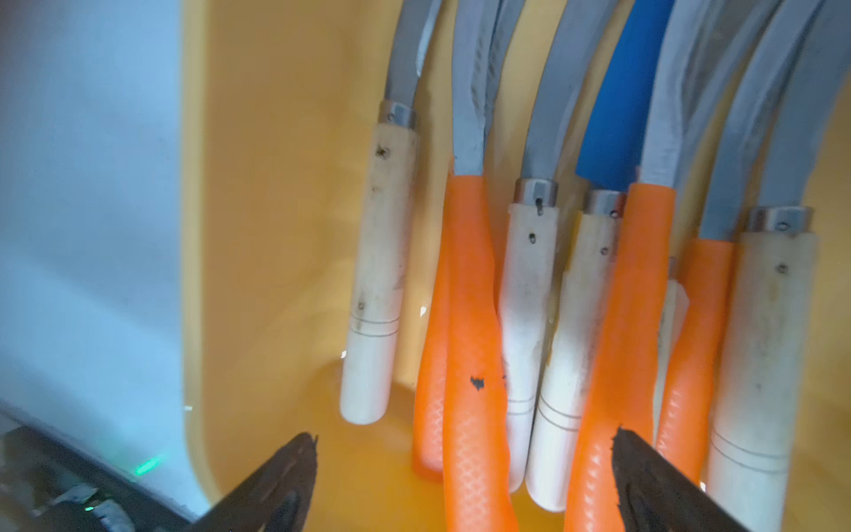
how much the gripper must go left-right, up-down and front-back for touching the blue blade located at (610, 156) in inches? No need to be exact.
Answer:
right by 3, up by 3, forward by 2
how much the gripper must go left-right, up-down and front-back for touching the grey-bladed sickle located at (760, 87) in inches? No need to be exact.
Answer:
right by 4, up by 4, forward by 2
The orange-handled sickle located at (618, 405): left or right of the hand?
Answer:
right
